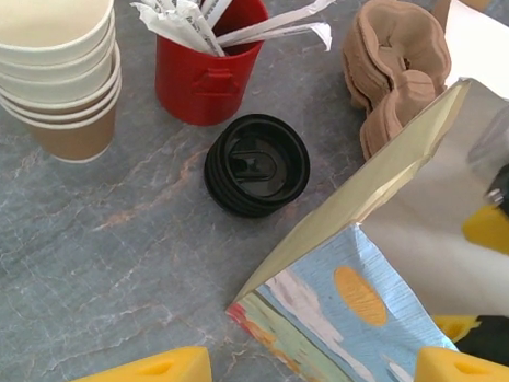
Does a band rising from the image's bottom edge touch the cup located at (200, 88) before it touches the black lid located at (257, 162)?

no

After spinning the image half a turn, is the paper bag located at (342, 298) on the left-hand side?

yes

